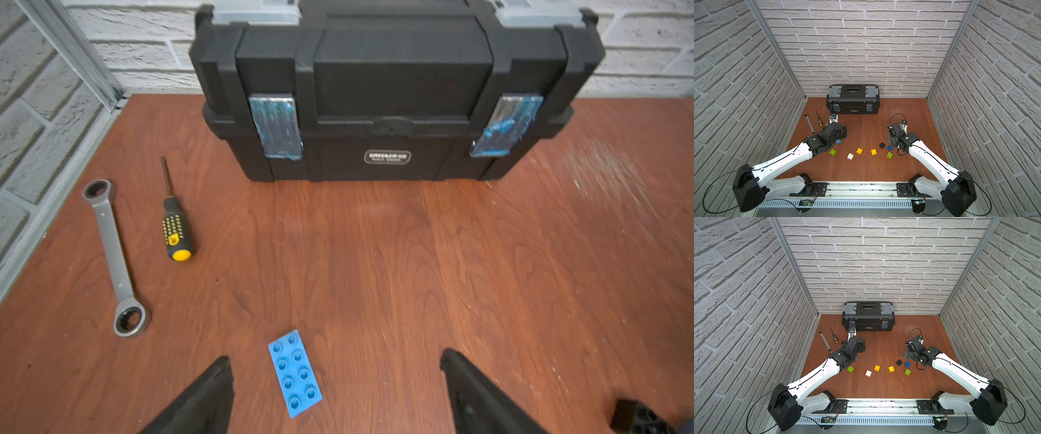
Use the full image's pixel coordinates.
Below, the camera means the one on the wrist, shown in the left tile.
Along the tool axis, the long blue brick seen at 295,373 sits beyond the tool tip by 81 millimeters.
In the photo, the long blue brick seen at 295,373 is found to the left of the gripper.
